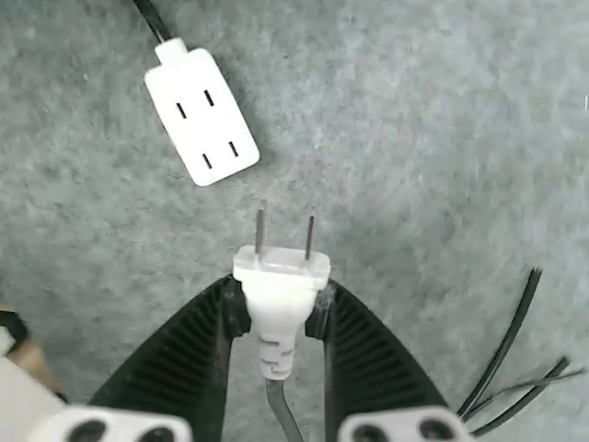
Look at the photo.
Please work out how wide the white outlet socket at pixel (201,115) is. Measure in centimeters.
3.0 cm
